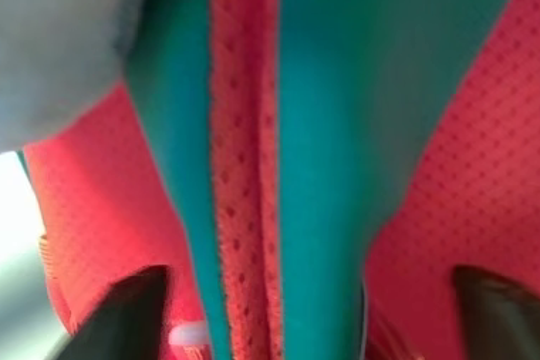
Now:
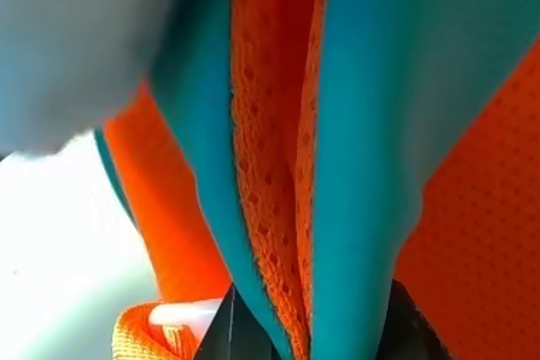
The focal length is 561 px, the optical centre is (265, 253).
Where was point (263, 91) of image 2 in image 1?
moved
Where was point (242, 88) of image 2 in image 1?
moved
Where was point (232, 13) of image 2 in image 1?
moved
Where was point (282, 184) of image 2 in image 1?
moved
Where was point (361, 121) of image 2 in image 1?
moved
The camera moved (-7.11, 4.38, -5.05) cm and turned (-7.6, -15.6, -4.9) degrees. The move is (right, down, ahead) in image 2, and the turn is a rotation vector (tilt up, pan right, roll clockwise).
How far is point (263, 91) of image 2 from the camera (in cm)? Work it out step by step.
Match in image 1: it moved, so can't triangulate
Depth ≈ 7.0 cm
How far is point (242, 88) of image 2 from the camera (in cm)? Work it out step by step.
Match in image 1: it moved, so can't triangulate
Depth ≈ 6.9 cm
